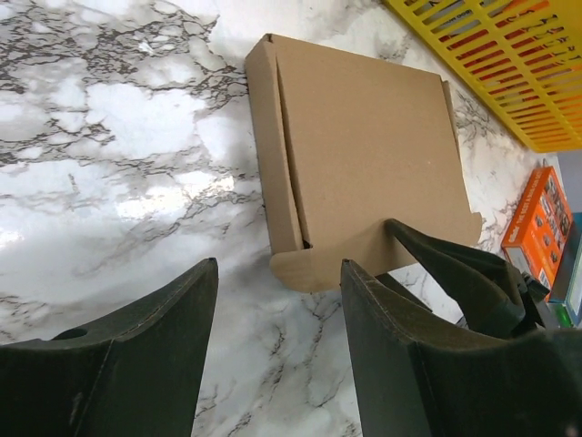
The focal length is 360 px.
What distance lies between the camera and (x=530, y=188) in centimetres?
49.1

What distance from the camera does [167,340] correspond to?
0.298 ft

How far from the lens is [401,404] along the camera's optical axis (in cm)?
6.7

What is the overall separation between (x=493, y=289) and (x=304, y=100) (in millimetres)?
151

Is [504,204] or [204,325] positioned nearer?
[204,325]

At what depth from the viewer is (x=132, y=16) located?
0.650 ft

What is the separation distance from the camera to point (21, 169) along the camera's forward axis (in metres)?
0.162

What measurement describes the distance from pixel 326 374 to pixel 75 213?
19.2 cm

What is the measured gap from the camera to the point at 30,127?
0.165 metres

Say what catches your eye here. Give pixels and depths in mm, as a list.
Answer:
- flat brown cardboard square (363, 145): 252 mm
- orange printed snack box (536, 223): 452 mm

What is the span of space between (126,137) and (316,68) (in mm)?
126

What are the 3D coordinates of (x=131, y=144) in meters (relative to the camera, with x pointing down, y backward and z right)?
(-0.042, -0.192, -0.088)

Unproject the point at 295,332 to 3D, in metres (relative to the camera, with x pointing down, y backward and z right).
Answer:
(0.075, -0.244, 0.001)

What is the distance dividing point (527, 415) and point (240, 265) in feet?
0.645

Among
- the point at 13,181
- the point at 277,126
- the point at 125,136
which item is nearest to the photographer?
the point at 13,181

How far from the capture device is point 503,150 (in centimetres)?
47.0

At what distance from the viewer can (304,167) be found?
0.719 ft

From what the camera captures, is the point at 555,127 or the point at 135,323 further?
the point at 555,127
